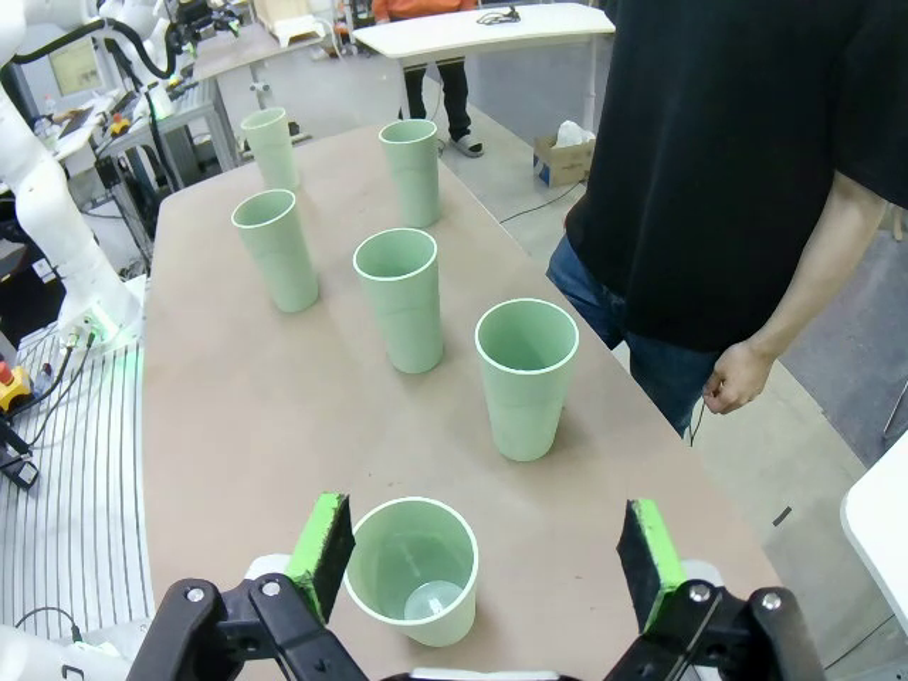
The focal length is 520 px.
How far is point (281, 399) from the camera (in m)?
0.655
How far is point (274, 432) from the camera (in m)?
0.623
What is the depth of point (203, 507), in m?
0.570
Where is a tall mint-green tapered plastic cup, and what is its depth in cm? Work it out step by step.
Position in the image: (528, 339)
Endpoints: (527, 298), (527, 460)
Size in the image = 460 - 298 = 162 px
Real size: about 15.8 cm
Distance from the camera = focal length * real size / size in the image = 520 * 15.8 / 162 = 50.7 cm
